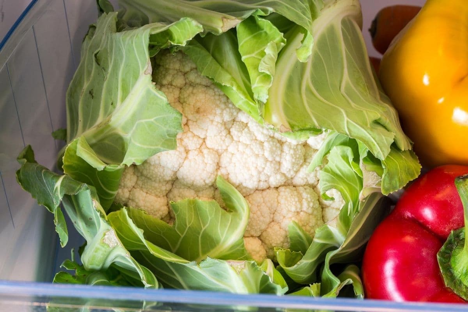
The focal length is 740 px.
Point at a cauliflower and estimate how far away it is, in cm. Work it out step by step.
Location: (229, 159)
Endpoints: (153, 77), (323, 223)
Size in pixels = √((323 − 153)² + (223 − 77)²) = 224 px
True size ≈ 14.0 cm
Depth = focal length × true size / size in pixels = 740 × 14.0 / 224 = 46.2 cm
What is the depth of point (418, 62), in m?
0.47
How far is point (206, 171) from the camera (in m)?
0.46
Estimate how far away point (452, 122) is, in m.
0.47
